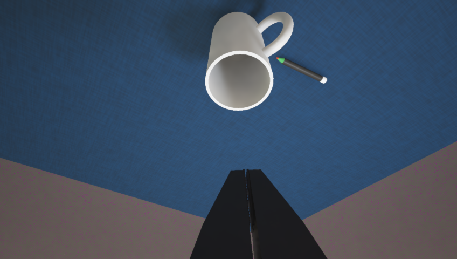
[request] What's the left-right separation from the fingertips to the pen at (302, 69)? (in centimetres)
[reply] 10.4 centimetres right
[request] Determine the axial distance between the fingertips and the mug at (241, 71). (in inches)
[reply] 7.6 inches
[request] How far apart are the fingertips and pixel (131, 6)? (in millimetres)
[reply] 265 millimetres
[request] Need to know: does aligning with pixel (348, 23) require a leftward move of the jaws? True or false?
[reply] false
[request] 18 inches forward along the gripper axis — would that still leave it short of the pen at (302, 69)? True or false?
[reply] false
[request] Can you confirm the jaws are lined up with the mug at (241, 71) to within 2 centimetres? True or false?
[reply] false
